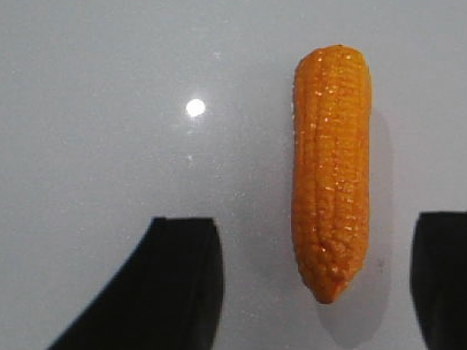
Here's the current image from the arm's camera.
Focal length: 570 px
The camera's distance to the corn at (331,76) comes out to 11.9 inches.
The object referred to as the corn at (331,76) is roughly 5.2 inches long.
Measured across, the corn at (331,76) comes to 1.5 inches.
